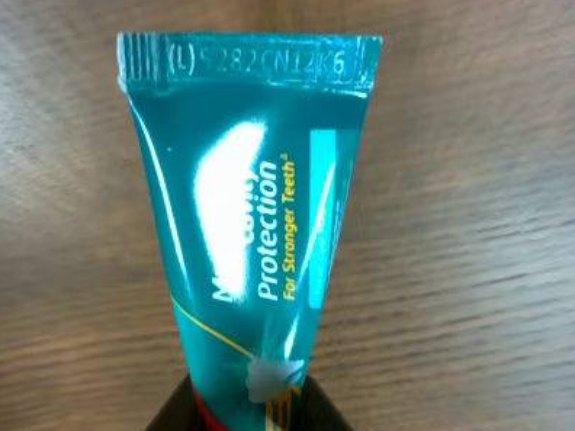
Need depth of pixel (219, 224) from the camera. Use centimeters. It's 6.6 cm away.
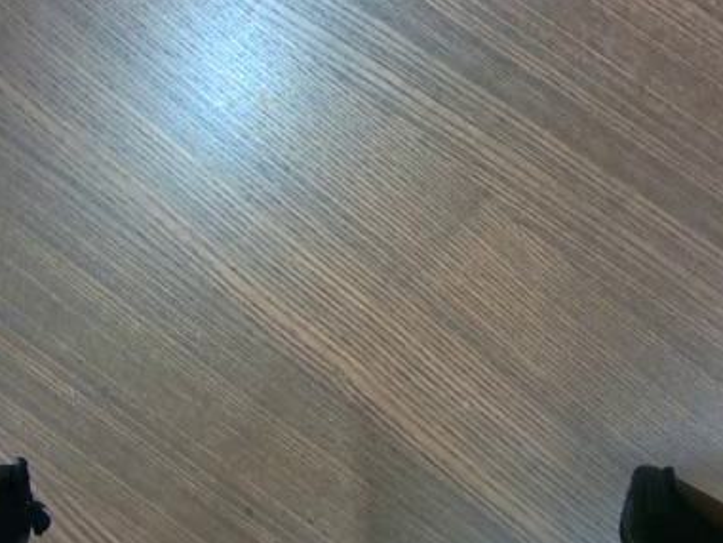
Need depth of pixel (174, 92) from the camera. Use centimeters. It's 25.7 cm away.
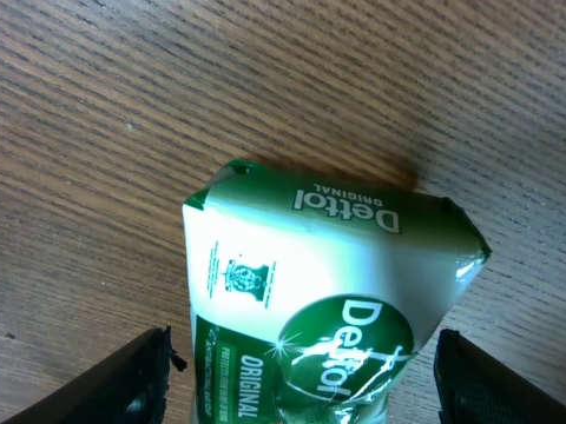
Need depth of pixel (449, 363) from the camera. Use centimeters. It's 8.5 cm away.
